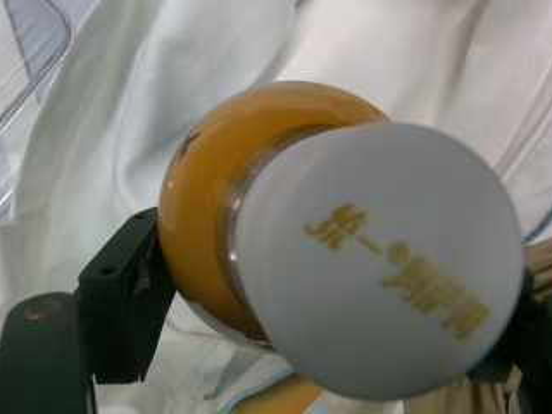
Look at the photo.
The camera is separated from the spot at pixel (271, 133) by 7.4 cm.
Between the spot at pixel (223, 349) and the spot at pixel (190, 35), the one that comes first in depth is the spot at pixel (190, 35).
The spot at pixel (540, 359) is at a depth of 7.1 cm.
